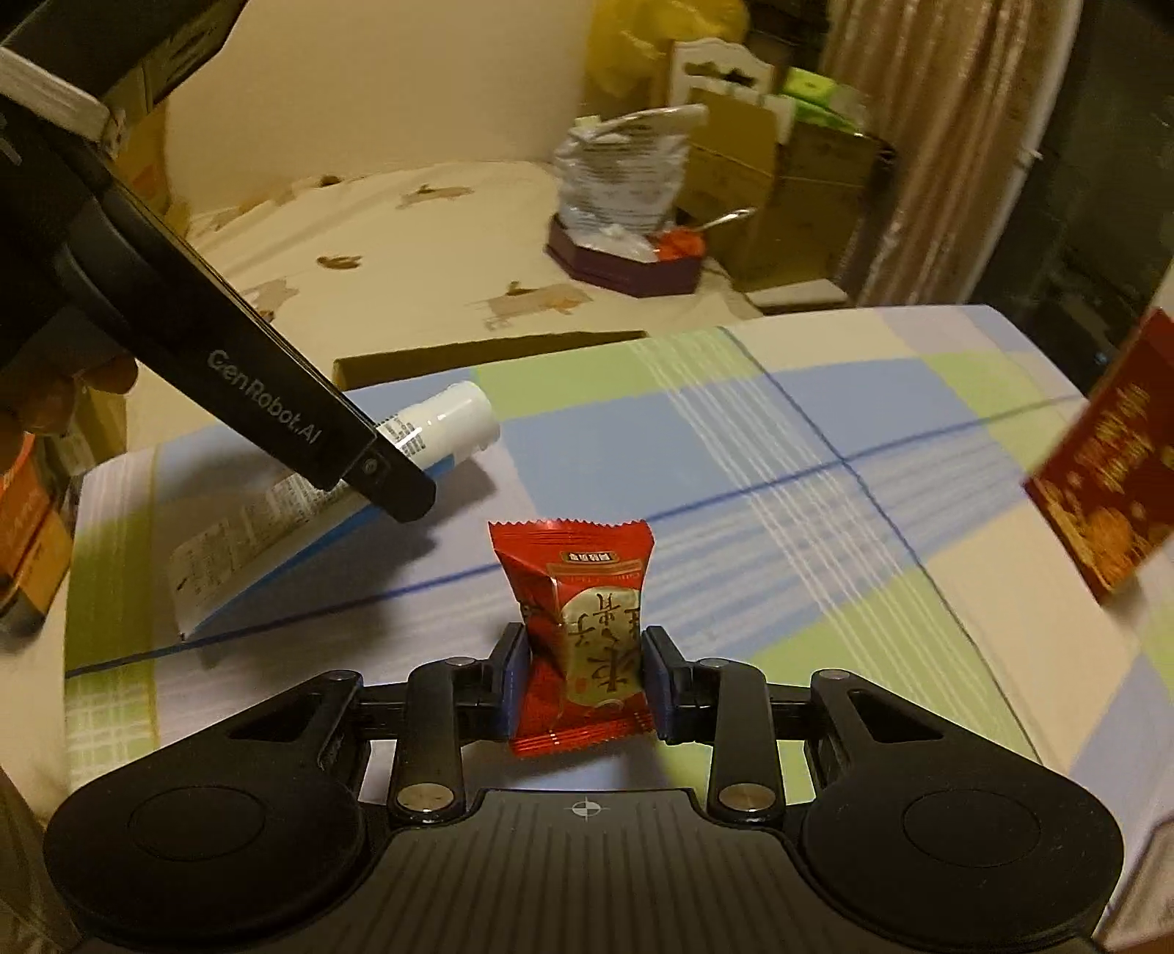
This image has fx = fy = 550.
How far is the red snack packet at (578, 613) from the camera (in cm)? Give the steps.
True size ≈ 5.7 cm
Edge pixels: (569, 520), (591, 744)
Apparent size = √((591 − 569)² + (744 − 520)²) = 225 px
Depth = focal length × true size ÷ apparent size = 550 × 5.7 ÷ 225 = 13.9 cm
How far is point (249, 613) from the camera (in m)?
0.17
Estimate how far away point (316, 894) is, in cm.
3.8
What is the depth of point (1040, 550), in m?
0.26
